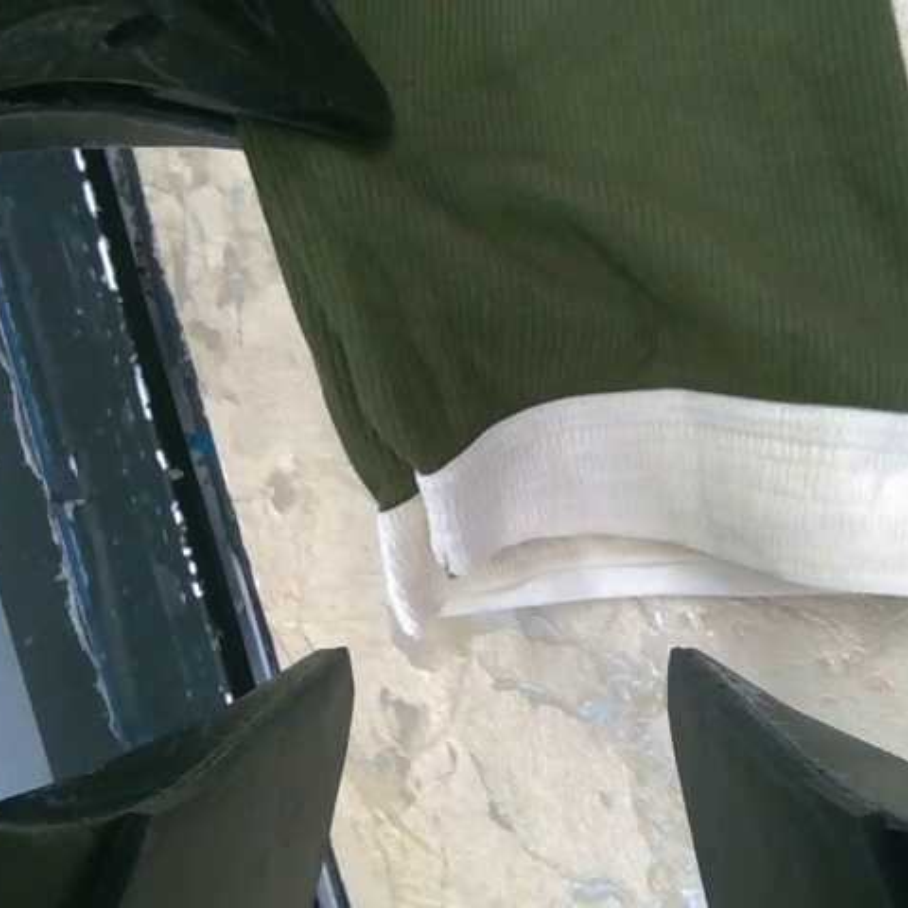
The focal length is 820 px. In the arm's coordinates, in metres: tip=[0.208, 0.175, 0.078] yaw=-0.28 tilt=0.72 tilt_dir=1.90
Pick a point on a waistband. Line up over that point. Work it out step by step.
Waistband: pixel (683, 502)
Spot straight below the gripper: (622, 570)
Gap right in the picture: about 0.017 m
Gap up in the picture: about 0.020 m
Picture right, in the arm's axes = (cos(yaw), sin(yaw)) = (cos(-0.28), sin(-0.28)) = (0.961, -0.276)
Picture up, in the arm's axes = (-sin(yaw), cos(yaw)) = (0.276, 0.961)
Move = gap right * picture right + gap up * picture up = 0.017 * (0.961, -0.276) + 0.020 * (0.276, 0.961) = (0.022, 0.015) m
Target = tip + move = (0.208, 0.175) + (0.022, 0.015) = (0.230, 0.190) m
Distance to move = sqrt(0.022^2 + 0.015^2) = 0.027 m
Lined up to begin with (within 0.02 m)? 0.027 >= 0.02, so no
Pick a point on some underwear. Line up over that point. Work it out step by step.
Underwear: pixel (608, 209)
Spot straight below the gripper: (622, 570)
Gap right in the picture: about 0.002 m
Gap up in the picture: about 0.085 m
Picture right, in the arm's axes = (cos(yaw), sin(yaw)) = (cos(-0.28), sin(-0.28)) = (0.961, -0.276)
Picture up, in the arm's axes = (-sin(yaw), cos(yaw)) = (0.276, 0.961)
Move = gap right * picture right + gap up * picture up = 0.002 * (0.961, -0.276) + 0.085 * (0.276, 0.961) = (0.025, 0.081) m
Target = tip + move = (0.208, 0.175) + (0.025, 0.081) = (0.233, 0.256) m
Distance to move = sqrt(0.025^2 + 0.081^2) = 0.085 m
Lined up to begin with (within 0.02 m)? 0.085 >= 0.02, so no
